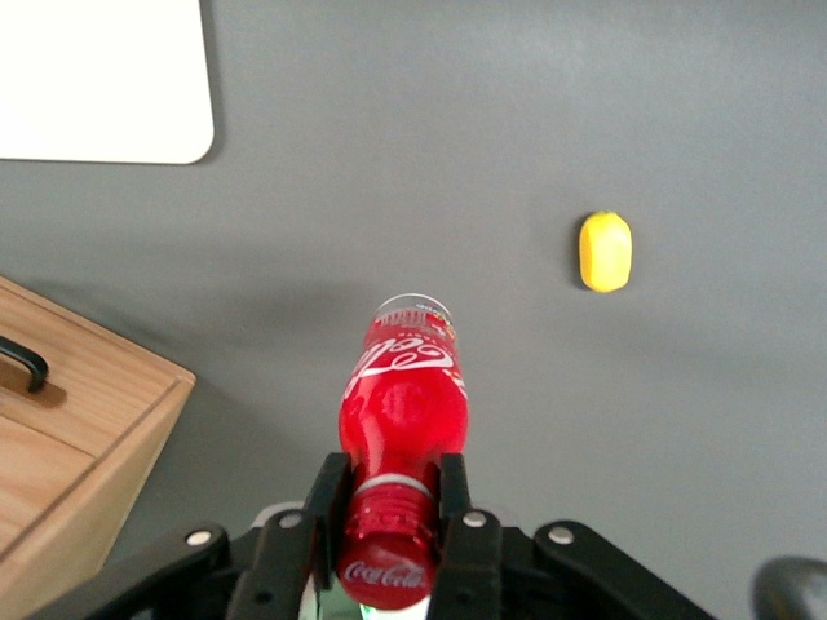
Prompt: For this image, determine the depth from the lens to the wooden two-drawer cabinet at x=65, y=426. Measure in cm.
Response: 42.5 centimetres

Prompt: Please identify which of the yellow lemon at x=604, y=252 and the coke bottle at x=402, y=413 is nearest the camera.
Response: the coke bottle

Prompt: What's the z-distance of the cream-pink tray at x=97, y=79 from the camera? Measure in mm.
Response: 462 millimetres

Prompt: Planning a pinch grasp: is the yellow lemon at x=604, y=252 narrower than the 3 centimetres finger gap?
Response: no

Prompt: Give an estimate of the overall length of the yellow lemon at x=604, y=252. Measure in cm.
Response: 8.1 centimetres

